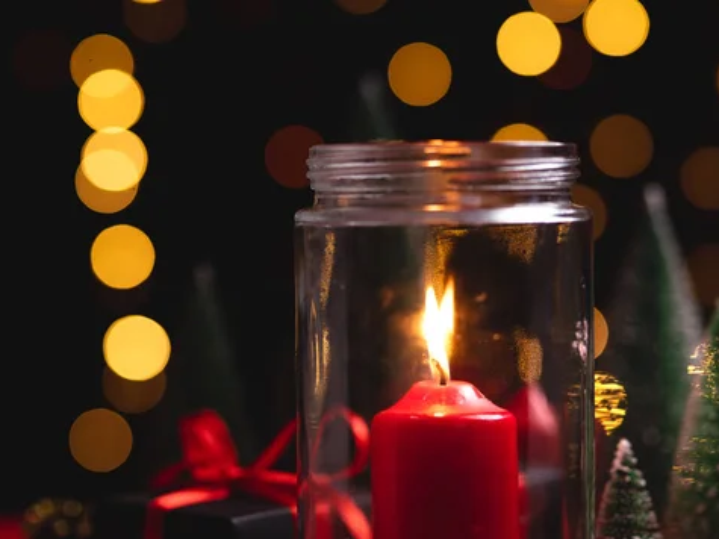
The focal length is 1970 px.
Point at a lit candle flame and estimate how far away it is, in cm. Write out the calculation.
Location: (439, 330)
Endpoints: (441, 383), (447, 283)
Apparent size = sqrt((447 - 441)^2 + (383 - 283)^2) = 100 px
True size: about 3.9 cm
Depth = focal length * true size / apparent size = 1970 * 3.9 / 100 = 76.8 cm
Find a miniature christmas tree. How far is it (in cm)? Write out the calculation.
Location: (654, 342)
Endpoints: (654, 185), (657, 509)
Apparent size = sqrt((657 - 654)^2 + (509 - 185)^2) = 324 px
True size: about 14.5 cm
Depth = focal length * true size / apparent size = 1970 * 14.5 / 324 = 88.2 cm
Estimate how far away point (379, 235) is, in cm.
77.9
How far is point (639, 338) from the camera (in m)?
0.883
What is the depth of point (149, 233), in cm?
129.5
